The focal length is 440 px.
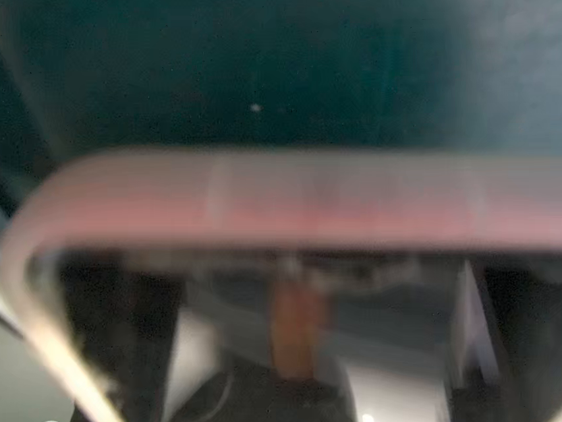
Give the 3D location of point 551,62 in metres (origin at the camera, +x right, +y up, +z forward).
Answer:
(0.041, 0.021, 0.063)

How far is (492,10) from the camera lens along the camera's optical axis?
5.6 cm

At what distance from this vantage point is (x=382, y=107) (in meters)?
0.07

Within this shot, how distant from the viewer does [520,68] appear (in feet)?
0.21

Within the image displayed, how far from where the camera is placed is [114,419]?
0.242 feet

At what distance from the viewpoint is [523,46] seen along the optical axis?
60 mm

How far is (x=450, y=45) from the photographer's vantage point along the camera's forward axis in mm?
59

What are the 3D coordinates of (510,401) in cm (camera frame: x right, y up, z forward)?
(3.6, -2.8, 6.8)

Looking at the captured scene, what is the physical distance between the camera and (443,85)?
0.06 m

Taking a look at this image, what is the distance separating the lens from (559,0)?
0.185 ft
